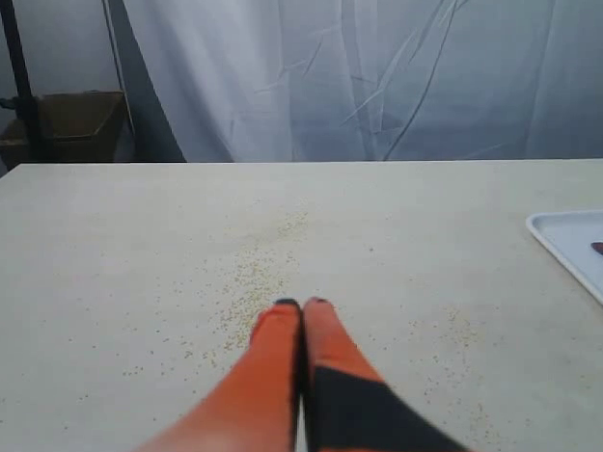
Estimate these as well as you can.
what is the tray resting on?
The tray is on the light-coloured table.
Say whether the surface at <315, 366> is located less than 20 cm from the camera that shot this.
Yes.
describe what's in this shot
A mostly bare, light-coloured table with small specks scattered on it, a white tray at the right edge, orange-red gripper fingers in front, and pale sheeting and a brown box behind.
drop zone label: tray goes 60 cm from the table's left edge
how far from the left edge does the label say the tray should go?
60 cm
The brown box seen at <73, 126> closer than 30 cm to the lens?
No.
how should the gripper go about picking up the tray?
Grip it by its raised rim and keep it level so whatever is in it doesn't slide out.
